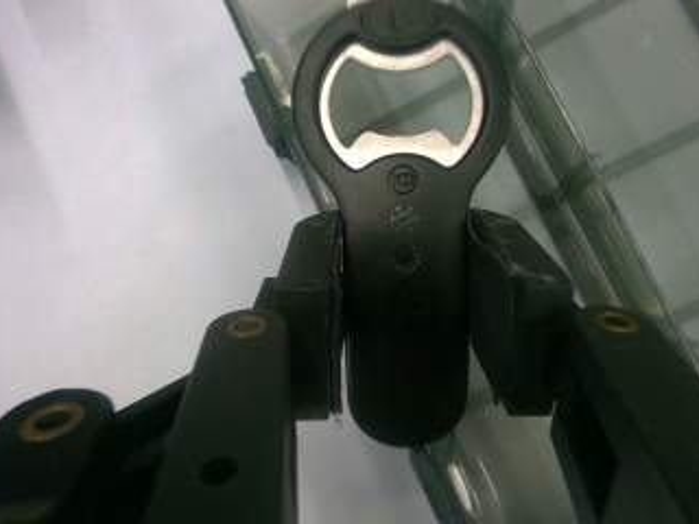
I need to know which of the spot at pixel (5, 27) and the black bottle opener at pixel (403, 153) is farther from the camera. spot at pixel (5, 27)
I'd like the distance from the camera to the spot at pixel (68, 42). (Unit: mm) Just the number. 202
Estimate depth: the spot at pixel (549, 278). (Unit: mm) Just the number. 70
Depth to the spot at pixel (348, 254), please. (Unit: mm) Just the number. 88
